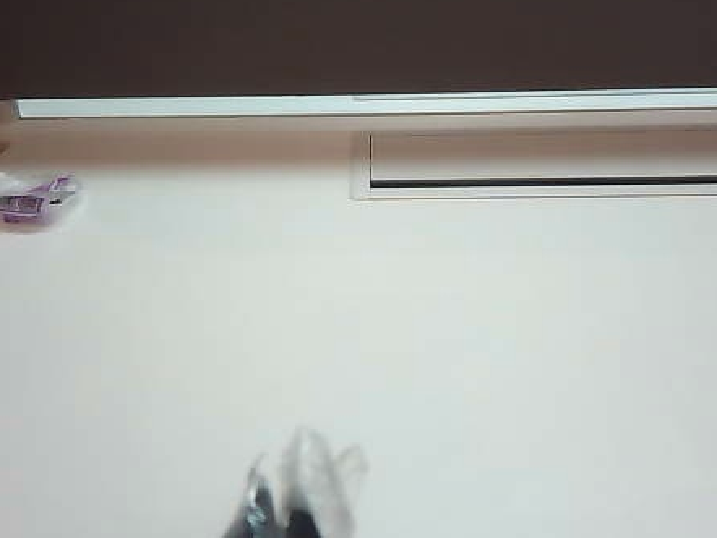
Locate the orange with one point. Orange not found
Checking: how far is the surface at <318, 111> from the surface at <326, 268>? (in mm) 246 mm
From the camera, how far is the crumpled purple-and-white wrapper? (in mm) 494 mm
